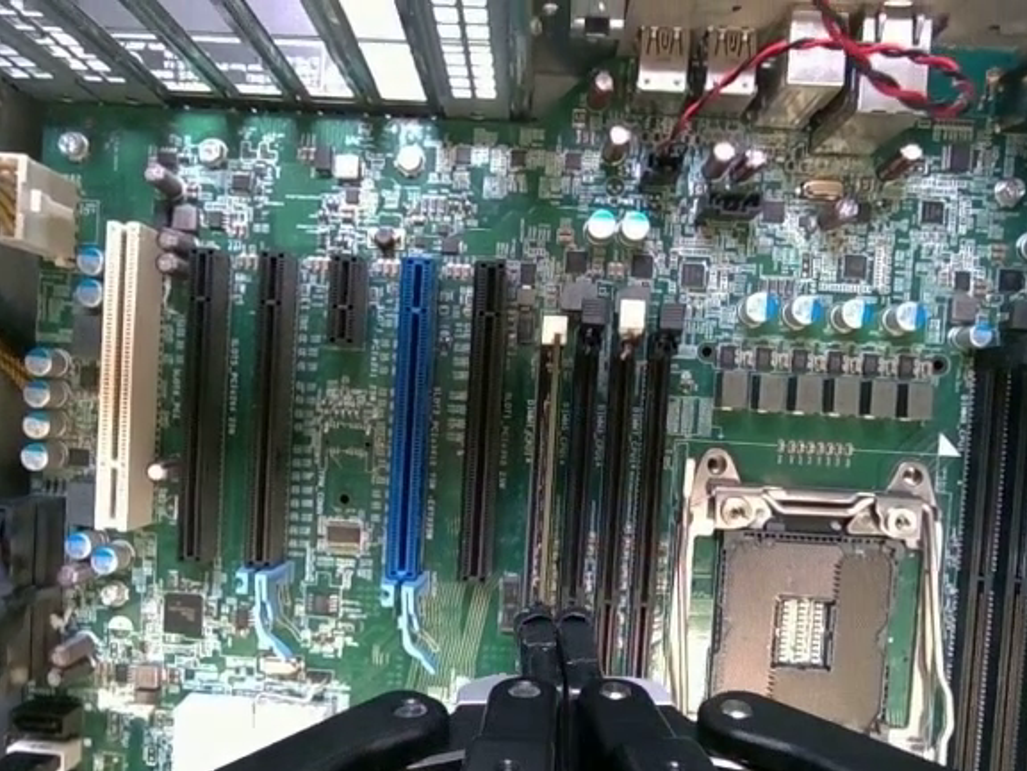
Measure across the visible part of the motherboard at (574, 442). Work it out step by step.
Physical size ≈ 26.9 cm
Endpoints: (29, 464), (970, 427)
Size in the image = √((970 - 29)² + (464 - 427)²) = 942 px
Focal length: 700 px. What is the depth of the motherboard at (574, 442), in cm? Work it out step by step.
Depth = focal length · physical size / size in the image = 700 · 26.9 / 942 = 20.0 cm
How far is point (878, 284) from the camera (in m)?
0.198
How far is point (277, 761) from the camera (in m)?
0.087
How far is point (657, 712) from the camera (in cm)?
10.5
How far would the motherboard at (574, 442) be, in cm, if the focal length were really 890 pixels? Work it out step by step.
Depth = focal length · physical size / size in the image = 890 · 26.9 / 942 = 25.4 cm
